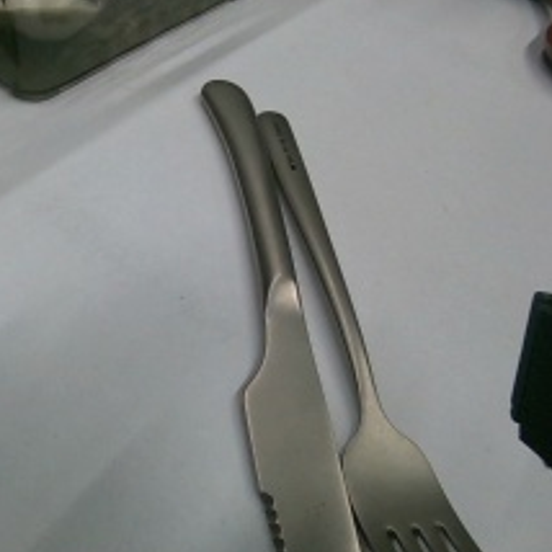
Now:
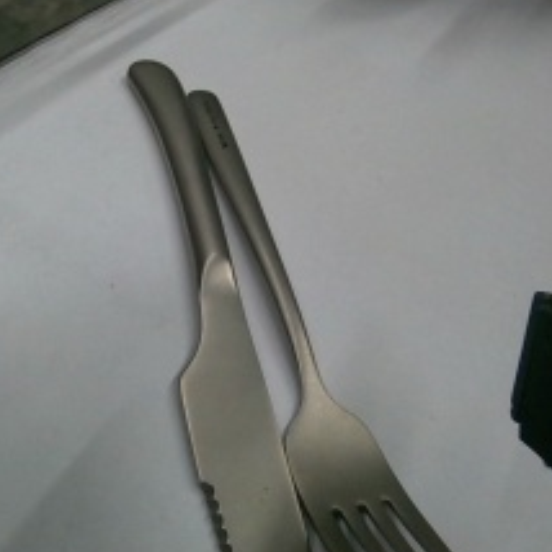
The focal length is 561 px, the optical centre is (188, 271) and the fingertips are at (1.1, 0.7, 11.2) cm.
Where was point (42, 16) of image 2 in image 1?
[123, 34]
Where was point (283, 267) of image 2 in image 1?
[346, 290]
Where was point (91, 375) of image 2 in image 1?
[159, 381]
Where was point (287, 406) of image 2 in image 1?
[346, 425]
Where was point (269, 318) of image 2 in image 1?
[331, 338]
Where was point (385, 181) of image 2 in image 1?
[451, 210]
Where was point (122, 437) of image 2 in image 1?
[187, 442]
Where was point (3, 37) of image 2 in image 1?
[86, 53]
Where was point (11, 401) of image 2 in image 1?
[82, 399]
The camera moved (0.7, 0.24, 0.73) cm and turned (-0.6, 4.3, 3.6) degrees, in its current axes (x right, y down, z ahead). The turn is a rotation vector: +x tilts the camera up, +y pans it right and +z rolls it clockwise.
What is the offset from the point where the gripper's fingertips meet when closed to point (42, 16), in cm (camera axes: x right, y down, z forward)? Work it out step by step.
Match in image 1: (123, 34)
Lens distortion: small
With the camera's turn undone = (123, 34) rotated by (0.6, -4.3, -3.6) degrees = (64, 30)
Disparity in x = 64 - 42 = 22 px
Pixels from centre = 64 - 188 = -124 px
Depth = (focal length · move right - pixels from centre · move ahead) / disparity = (561 · 0.7 - (-124) · 0.73) / 22 = (392.7 - (-90.52)) / 22 = 483.22 / 22 = 22.0 cm
Right of the camera = (x - centre x) · depth / focal length = (42 - 188) · 22.0 / 561 = -5.7 cm
Down from the camera = (y - centre y) · depth / focal length = (16 - 271) · 22.0 / 561 = -10.0 cm
Offset = (right, down, depth) - fingertips = (-5.7, -10.0, 22.0) - (1.1, 0.7, 11.2) = (-6.8, -10.7, 10.8) cm
Is that point where the fingertips would close? no
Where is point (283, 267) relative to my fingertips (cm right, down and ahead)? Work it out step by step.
Match in image 1: (346, 290)
Lens distortion: small
With the camera's turn undone = (346, 290) rotated by (0.6, -4.3, -3.6) degrees = (302, 275)
Disparity in x = 302 - 283 = 19 px
Pixels from centre = 302 - 188 = 114 px
Depth = (focal length · move right - pixels from centre · move ahead) / disparity = (561 · 0.7 - 114 · 0.73) / 19 = (392.7 - 83.22) / 19 = 309.48 / 19 = 16.3 cm
Right of the camera = (x - centre x) · depth / focal length = (283 - 188) · 16.3 / 561 = 2.8 cm
Down from the camera = (y - centre y) · depth / focal length = (267 - 271) · 16.3 / 561 = -0.1 cm
Offset = (right, down, depth) - fingertips = (2.8, -0.1, 16.3) - (1.1, 0.7, 11.2) = (1.7, -0.8, 5.1) cm
Is that point where the fingertips would close? no
